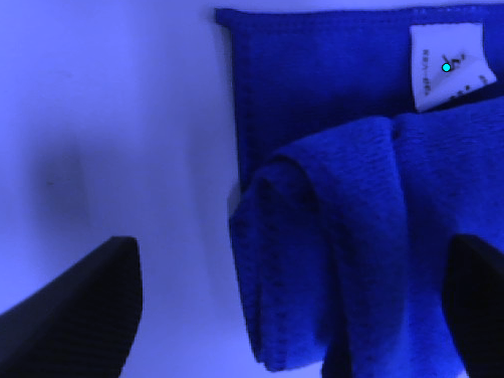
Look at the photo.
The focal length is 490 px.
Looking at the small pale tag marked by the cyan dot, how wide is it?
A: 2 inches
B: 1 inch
B
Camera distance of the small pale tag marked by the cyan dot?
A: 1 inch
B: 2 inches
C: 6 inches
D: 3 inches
C
